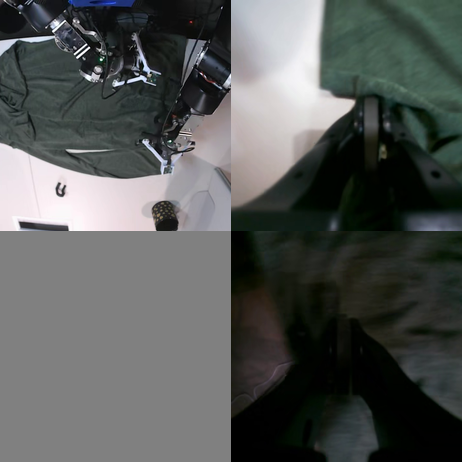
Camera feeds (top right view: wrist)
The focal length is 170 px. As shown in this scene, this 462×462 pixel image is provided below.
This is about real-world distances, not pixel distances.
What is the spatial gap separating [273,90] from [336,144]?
0.286ft

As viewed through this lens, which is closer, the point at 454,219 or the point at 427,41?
the point at 454,219

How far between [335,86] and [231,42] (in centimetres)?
9.6

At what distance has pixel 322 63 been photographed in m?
0.134

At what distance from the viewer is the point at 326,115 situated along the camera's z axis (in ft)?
0.442

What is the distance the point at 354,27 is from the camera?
130 millimetres

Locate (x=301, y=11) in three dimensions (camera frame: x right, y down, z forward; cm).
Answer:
(-3.4, -8.2, 14.2)

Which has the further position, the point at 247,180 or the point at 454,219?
the point at 247,180

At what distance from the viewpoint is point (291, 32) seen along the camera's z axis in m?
0.143

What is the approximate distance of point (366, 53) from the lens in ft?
0.422

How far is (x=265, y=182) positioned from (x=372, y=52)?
129 millimetres

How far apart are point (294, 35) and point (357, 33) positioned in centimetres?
5.0

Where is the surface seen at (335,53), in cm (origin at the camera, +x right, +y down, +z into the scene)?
(-0.7, -4.6, 13.1)

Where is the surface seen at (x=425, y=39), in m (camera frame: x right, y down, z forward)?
(0.058, -0.057, 0.123)

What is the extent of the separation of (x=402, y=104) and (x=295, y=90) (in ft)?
0.269

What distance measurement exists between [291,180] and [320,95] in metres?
0.081

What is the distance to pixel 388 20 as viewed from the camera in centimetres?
12.8

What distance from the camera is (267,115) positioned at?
14.6cm

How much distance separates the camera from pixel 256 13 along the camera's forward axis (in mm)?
151

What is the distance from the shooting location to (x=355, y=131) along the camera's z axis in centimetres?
9.3
